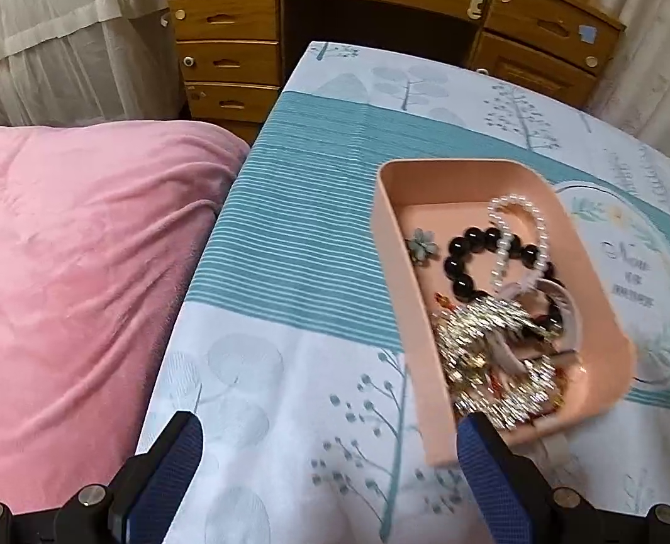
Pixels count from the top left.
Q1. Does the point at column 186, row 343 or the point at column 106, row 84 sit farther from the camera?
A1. the point at column 106, row 84

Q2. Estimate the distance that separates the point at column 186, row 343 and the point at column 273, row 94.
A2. 1053 mm

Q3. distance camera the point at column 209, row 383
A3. 204 mm

